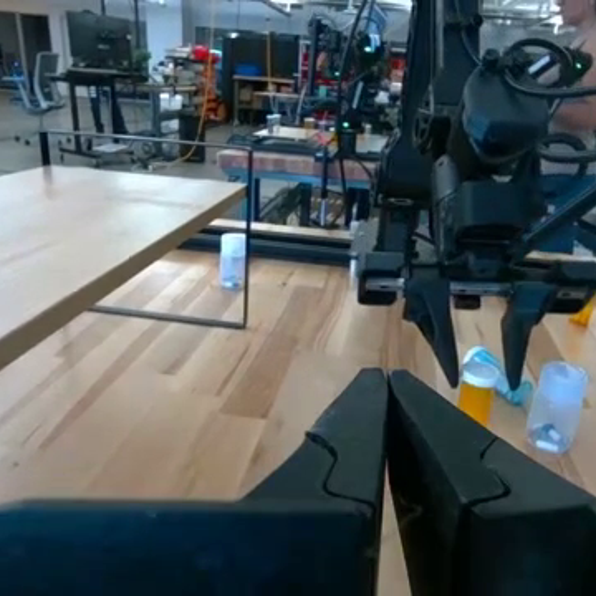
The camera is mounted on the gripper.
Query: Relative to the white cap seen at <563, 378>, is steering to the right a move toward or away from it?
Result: Toward
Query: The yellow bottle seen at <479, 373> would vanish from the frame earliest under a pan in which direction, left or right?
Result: Left
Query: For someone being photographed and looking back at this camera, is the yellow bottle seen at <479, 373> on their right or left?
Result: Left
